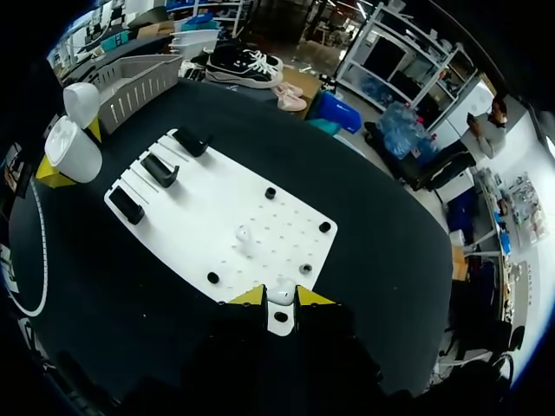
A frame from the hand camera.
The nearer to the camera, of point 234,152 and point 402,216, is point 234,152.
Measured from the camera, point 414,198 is 34.3 cm away.
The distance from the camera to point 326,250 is 22.1 cm.
